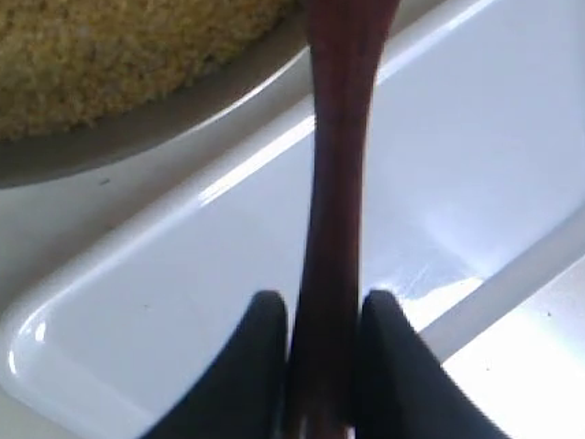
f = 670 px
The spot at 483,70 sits 10.1 inches from the camera.
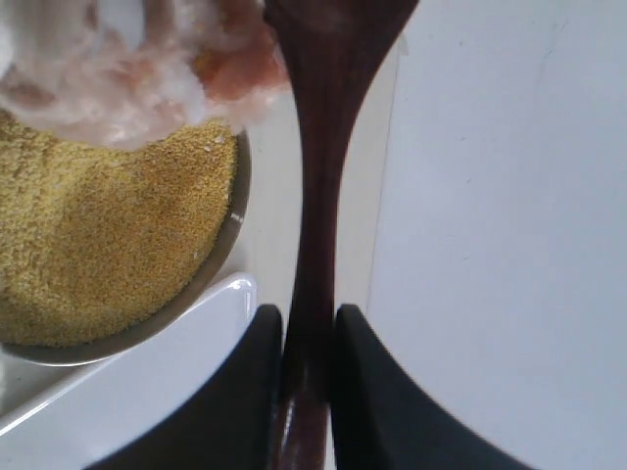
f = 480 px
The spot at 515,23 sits 17.1 inches from the camera.
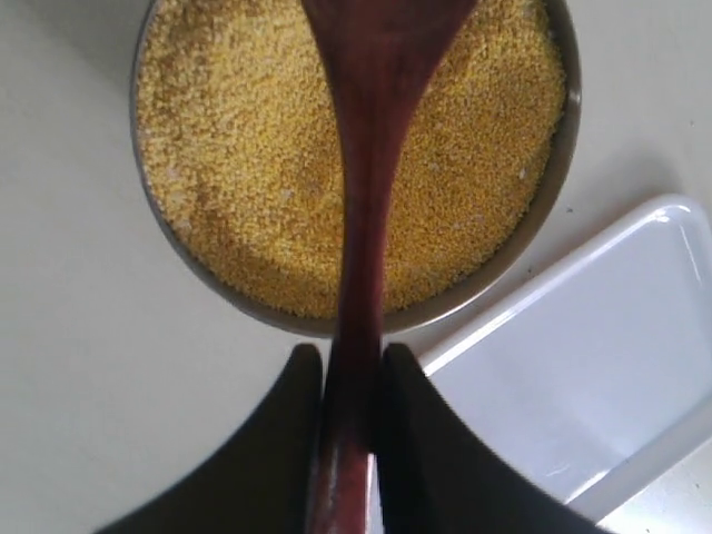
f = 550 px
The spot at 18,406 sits 9.6 inches from the camera.
